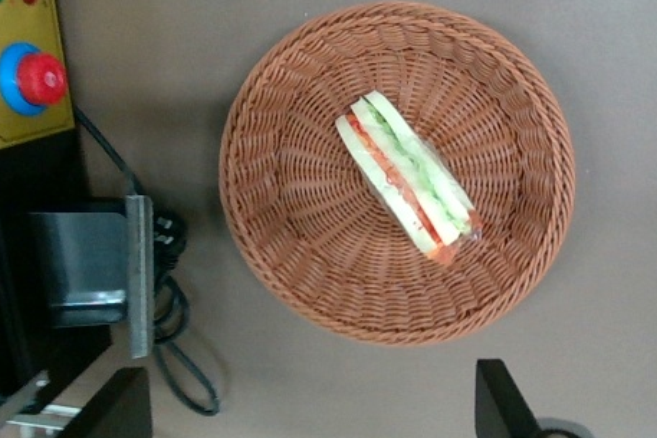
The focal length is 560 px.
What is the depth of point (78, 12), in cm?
49.5
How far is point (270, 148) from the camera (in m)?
0.495
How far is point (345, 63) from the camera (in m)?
0.474
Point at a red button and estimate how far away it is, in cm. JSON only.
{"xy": [45, 79], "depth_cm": 44.1}
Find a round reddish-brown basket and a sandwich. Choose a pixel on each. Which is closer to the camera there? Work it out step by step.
Round reddish-brown basket: at (298, 224), depth ≈ 51.8 cm
Sandwich: at (409, 178), depth ≈ 41.1 cm
Compare the depths: 41.1 < 51.8
Answer: sandwich
